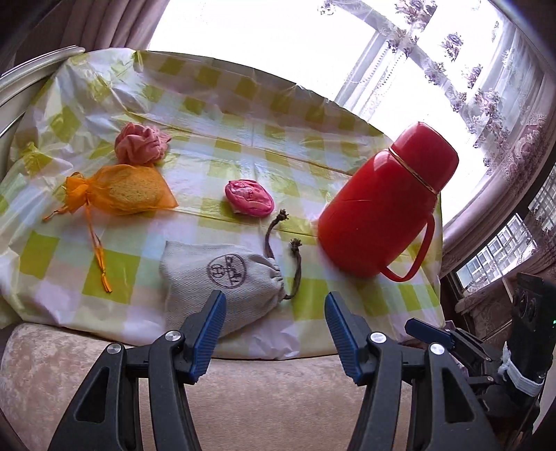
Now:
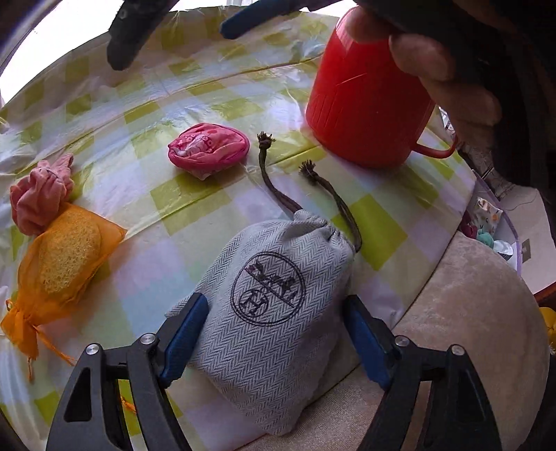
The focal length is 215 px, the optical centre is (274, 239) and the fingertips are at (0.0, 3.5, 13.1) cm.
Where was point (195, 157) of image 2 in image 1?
[238, 197]
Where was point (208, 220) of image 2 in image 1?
[222, 233]
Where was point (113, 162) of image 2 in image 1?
[192, 164]
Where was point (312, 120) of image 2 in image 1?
[321, 218]
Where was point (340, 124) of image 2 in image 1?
[333, 228]
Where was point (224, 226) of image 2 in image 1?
[227, 240]
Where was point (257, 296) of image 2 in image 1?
[221, 269]
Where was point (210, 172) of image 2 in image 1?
[240, 211]
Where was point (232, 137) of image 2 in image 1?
[265, 200]
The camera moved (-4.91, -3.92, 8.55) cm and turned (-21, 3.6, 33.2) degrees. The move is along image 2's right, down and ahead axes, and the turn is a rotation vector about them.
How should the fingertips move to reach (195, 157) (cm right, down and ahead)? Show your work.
Match in image 1: (238, 197)
Lens distortion: too large to triangulate
Depth by eye: about 15.7 cm
Right of the camera: about -6.4 cm
Down from the camera: about -6.6 cm
From the fingertips = (right, down, depth) - fingertips = (-6.4, -6.6, 15.7) - (0.0, 3.5, 13.1) = (-6.4, -10.1, 2.6) cm
Would the fingertips close on that exact spot? no
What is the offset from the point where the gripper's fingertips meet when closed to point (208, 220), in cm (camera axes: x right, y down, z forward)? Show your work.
Match in image 1: (222, 233)
Lens distortion: small
Without the rotation = (222, 233) rotated by (21, -3.6, -33.2) degrees = (187, 191)
Parallax in y = 191 - 220 = -29 px
Pixels from centre = 191 - 239 = -48 px
Depth = (focal length * move down - pixels from centre * move ahead) / parallax = (215 * (-3.92) - (-48) * 8.55) / (-29) = (-842.8 - (-410.4)) / (-29) = -432.4 / (-29) = 14.9 cm
Right of the camera = (x - centre x) * depth / focal length = (208 - 274) * 14.9 / 215 = -4.6 cm
Down from the camera = (y - centre y) * depth / focal length = (220 - 239) * 14.9 / 215 = -1.3 cm
From the fingertips = (right, down, depth) - fingertips = (-4.6, -1.3, 14.9) - (0.0, 3.5, 13.1) = (-4.6, -4.8, 1.8) cm
Would the fingertips close on that exact spot? no
